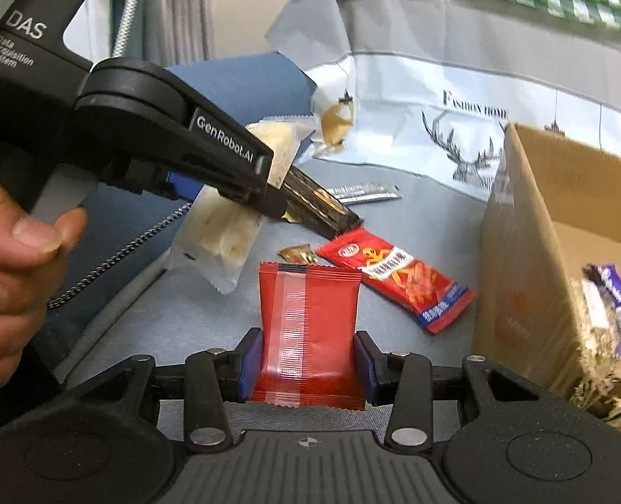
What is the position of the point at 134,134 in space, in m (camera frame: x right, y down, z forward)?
(-0.058, -0.040, 0.098)

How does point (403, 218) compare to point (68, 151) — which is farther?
point (403, 218)

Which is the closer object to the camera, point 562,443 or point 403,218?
point 562,443

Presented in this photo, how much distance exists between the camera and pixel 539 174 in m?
0.323

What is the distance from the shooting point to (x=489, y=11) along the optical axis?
43.8 cm

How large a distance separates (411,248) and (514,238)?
0.147m

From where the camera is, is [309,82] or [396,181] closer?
[396,181]

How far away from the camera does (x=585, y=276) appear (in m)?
0.263

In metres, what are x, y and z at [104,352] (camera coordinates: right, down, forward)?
(-0.167, 0.080, 0.232)

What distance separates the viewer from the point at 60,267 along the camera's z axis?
0.109 meters

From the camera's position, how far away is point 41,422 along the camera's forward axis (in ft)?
0.156

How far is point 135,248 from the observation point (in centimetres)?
27.9

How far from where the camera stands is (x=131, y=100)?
87 millimetres

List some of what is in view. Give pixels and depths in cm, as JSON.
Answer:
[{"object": "red packet", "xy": [307, 321], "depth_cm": 14.4}]

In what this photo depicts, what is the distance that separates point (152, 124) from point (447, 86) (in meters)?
0.579

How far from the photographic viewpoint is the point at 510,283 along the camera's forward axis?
18.2 cm

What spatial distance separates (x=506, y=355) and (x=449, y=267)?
177mm

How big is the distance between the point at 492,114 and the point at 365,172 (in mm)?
285
